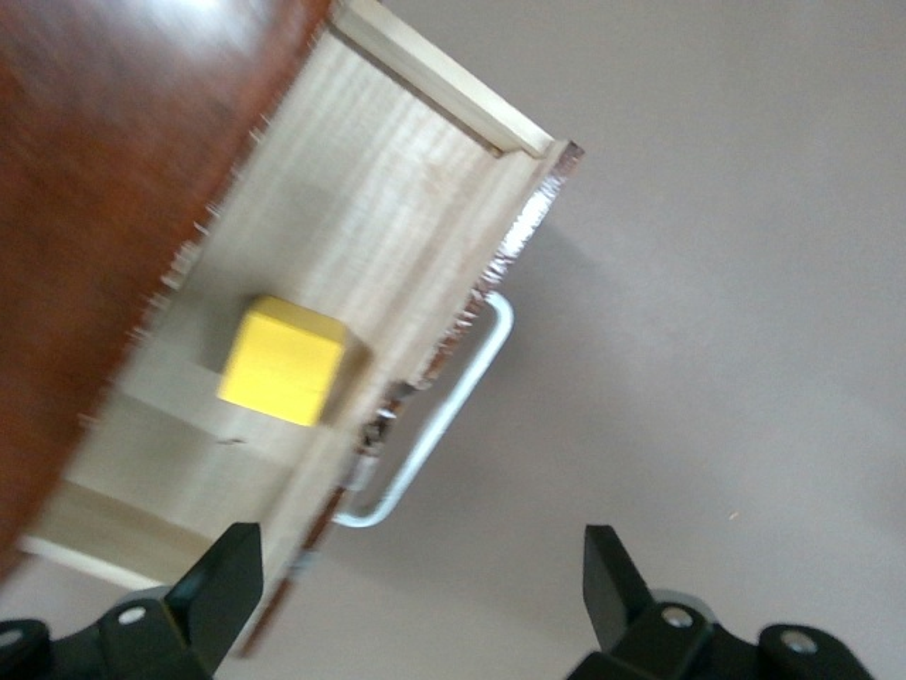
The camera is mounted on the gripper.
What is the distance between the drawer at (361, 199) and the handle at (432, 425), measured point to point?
approx. 13.5 centimeters

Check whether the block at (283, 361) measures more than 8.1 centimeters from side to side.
no

